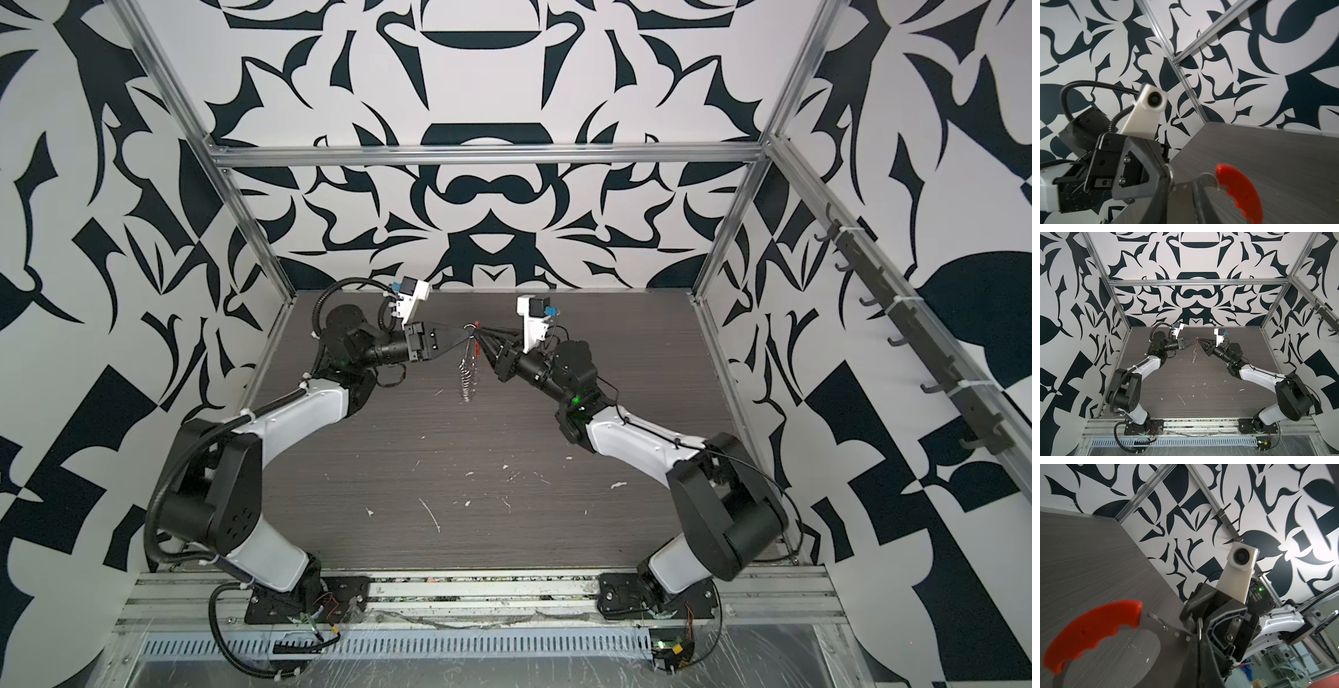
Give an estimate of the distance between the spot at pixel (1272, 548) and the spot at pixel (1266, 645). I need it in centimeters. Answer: 45.7
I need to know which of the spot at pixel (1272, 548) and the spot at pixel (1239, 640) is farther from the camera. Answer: spot at pixel (1272, 548)
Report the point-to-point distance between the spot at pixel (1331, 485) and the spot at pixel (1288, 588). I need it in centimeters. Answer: 48.4
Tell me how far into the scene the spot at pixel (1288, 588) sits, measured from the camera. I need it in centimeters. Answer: 67.6
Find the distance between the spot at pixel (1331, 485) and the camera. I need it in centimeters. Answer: 51.1
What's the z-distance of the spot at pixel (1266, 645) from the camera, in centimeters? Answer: 40.6
